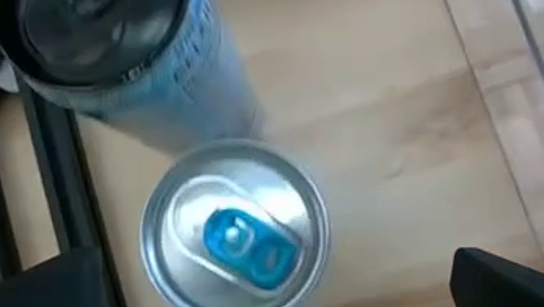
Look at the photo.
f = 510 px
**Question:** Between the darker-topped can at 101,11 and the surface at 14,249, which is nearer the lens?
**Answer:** That's the darker-topped can at 101,11.

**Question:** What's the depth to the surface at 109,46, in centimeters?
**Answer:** Roughly 12.3 cm from the viewpoint.

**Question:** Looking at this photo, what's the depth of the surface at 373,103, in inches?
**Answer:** 10.9 in.

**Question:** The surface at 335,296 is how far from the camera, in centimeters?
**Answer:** Maybe 26.2 cm.

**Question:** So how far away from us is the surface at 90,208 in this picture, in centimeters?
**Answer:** About 27.0 cm from the camera.

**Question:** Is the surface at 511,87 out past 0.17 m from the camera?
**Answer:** Yep

